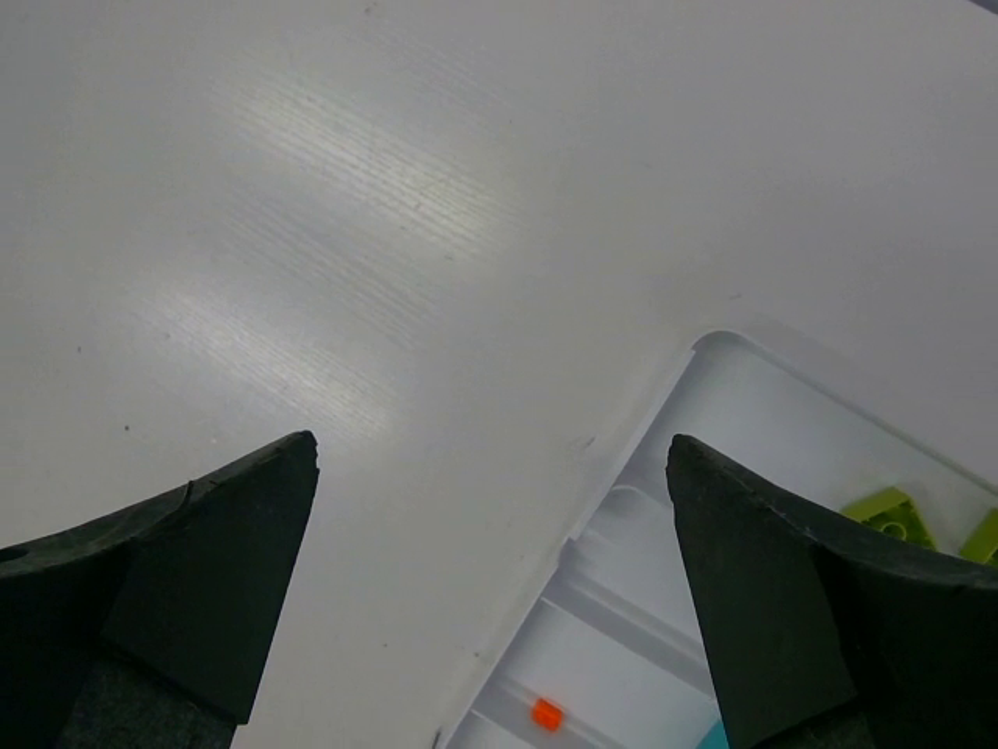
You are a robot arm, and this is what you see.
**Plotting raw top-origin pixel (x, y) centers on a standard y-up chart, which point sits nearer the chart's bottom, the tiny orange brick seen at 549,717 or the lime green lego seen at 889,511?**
the lime green lego

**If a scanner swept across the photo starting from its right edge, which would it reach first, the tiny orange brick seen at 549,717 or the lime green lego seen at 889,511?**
the lime green lego

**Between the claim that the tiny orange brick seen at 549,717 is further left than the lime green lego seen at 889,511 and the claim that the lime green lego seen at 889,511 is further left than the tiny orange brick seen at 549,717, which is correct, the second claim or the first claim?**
the first claim

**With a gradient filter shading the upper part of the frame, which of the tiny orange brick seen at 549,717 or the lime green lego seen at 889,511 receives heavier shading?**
the lime green lego

